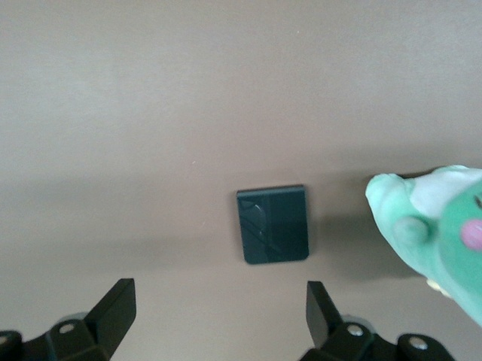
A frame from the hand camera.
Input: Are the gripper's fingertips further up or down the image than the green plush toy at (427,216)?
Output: down
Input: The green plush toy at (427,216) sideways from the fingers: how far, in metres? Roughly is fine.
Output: 0.15 metres to the right
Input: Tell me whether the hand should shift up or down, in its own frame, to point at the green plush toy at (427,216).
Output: up
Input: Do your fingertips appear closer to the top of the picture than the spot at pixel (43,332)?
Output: yes
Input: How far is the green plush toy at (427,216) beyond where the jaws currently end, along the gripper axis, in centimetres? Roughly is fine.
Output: about 5 centimetres
